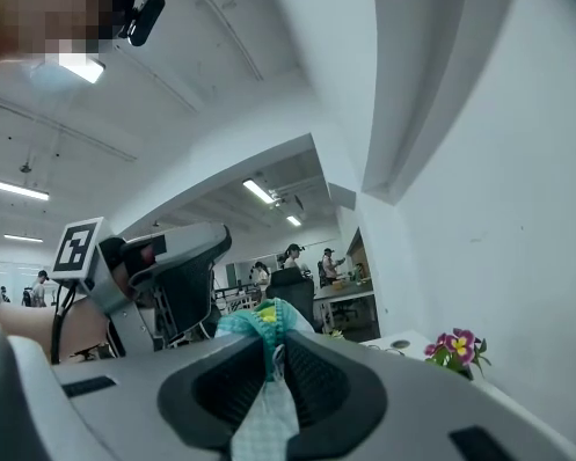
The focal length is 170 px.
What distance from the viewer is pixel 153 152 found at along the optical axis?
7.053 feet

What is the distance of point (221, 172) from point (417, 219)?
1.614 m

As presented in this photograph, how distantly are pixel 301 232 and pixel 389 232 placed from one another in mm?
4221

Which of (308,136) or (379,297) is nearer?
(379,297)

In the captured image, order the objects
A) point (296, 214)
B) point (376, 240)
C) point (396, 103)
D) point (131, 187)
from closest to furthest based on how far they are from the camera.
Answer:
point (396, 103) < point (376, 240) < point (131, 187) < point (296, 214)

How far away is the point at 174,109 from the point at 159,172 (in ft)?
2.960

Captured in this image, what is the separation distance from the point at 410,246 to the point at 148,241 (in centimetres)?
106.3

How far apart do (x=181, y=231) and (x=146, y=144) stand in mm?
3378

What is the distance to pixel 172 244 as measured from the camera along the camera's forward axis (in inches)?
5.66

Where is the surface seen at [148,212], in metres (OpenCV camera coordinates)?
(-1.829, -0.266, 1.926)

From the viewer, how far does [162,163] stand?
2005 millimetres

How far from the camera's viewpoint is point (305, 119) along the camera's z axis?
1.398 m

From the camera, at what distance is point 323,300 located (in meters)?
1.838

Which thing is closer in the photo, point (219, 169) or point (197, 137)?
point (219, 169)

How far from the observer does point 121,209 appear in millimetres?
2270

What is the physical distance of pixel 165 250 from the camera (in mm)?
139

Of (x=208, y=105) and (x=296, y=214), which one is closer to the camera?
(x=208, y=105)

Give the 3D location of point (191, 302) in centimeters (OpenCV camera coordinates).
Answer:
(-10.7, 8.0, 16.9)

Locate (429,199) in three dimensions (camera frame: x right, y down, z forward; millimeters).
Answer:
(535, -123, 570)

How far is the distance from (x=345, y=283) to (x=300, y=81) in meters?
2.689

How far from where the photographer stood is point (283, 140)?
1431 mm

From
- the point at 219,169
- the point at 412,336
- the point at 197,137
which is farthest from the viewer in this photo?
the point at 197,137

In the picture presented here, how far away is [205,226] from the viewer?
169 mm
